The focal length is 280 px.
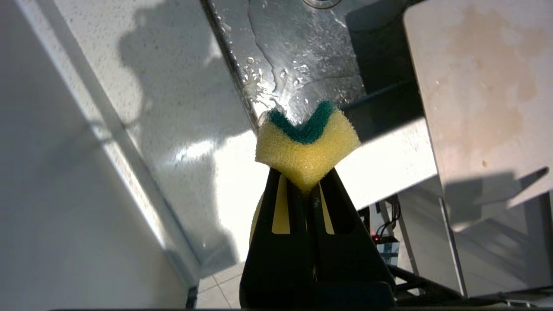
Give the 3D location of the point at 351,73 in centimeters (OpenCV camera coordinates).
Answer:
(16.2, -19.7, 62.8)

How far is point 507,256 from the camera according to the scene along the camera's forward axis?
0.790m

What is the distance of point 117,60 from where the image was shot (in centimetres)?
34.8

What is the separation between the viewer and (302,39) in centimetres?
61.1

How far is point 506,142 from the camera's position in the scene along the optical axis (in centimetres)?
47.2

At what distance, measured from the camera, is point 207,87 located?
1.220 feet

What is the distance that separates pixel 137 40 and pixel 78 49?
70mm

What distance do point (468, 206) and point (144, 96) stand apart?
0.544 meters

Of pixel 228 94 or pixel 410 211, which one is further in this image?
pixel 410 211

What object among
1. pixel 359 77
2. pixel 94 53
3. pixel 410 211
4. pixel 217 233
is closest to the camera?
pixel 94 53

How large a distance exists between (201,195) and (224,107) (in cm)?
12.9

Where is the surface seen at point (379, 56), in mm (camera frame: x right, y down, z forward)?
(226, -235, 632)

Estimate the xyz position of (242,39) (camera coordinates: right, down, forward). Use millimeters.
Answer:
(-76, -257, 592)

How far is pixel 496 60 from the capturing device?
0.436 m

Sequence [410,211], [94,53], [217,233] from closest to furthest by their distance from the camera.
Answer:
[94,53] → [217,233] → [410,211]

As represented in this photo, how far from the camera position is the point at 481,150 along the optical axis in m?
0.468

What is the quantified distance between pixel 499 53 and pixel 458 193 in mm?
229

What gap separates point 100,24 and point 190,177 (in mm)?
217

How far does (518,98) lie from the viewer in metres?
0.457

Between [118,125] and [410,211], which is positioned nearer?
[118,125]

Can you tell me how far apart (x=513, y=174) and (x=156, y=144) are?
1.919ft

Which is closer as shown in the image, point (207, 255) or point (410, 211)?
point (207, 255)

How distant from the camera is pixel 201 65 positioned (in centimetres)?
36.5
